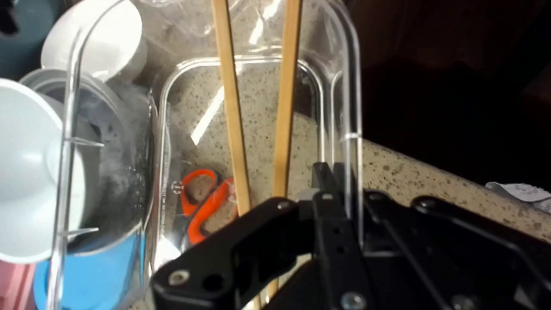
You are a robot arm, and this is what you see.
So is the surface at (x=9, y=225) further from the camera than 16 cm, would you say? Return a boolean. True
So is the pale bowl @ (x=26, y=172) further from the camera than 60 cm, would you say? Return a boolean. False
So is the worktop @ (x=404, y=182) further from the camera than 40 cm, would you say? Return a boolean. False
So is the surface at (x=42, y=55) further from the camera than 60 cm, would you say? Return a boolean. False
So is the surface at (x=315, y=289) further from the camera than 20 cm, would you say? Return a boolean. False
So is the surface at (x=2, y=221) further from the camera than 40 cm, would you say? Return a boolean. False
